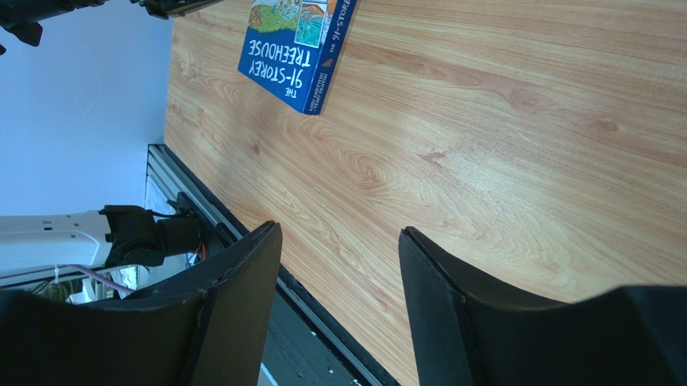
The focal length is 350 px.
[INFO] deeper of the spot at (396,234) and the spot at (658,170): The spot at (396,234).
[INFO] far object the spot at (147,243) vs the spot at (293,169): The spot at (147,243).
[INFO] depth at the spot at (326,314): 38 cm.
